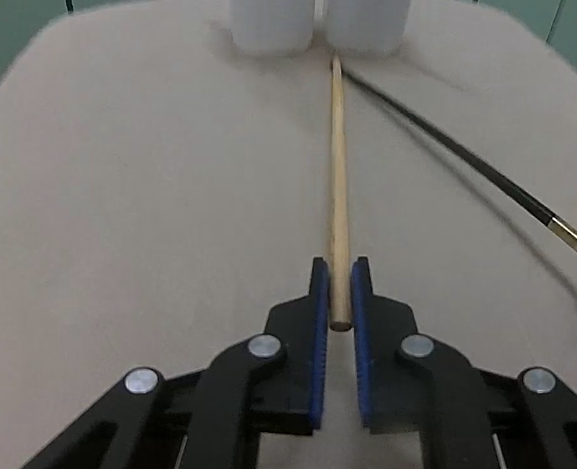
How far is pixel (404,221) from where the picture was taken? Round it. 0.19 meters
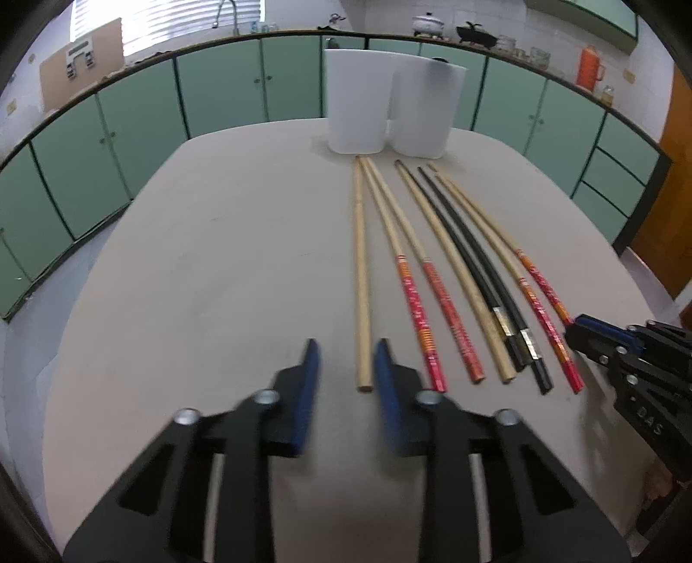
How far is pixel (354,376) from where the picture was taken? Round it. 0.12 meters
